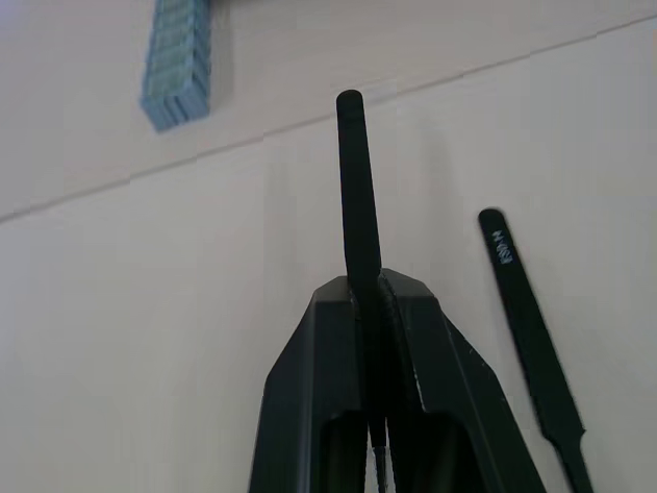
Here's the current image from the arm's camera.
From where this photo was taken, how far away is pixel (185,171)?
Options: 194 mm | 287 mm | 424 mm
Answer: 194 mm
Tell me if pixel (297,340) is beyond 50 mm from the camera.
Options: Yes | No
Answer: Yes
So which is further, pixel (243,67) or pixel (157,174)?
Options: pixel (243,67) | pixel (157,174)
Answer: pixel (243,67)
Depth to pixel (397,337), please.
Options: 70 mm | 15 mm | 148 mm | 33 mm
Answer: 70 mm
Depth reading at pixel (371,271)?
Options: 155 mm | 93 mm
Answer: 93 mm
